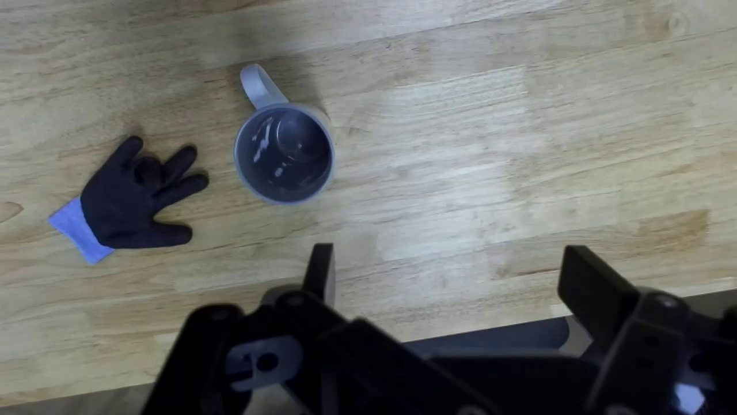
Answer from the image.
Order the dark glove @ (123,202) and the surface at (269,378) by distance to the camera: which is closest? the surface at (269,378)
Between the surface at (395,65) and the surface at (402,246), what's closest to the camera? the surface at (395,65)
Camera distance of the surface at (46,113)? ~0.459 m
is the surface at (156,262) closer than 1 m to the camera
Reply YES or NO. YES
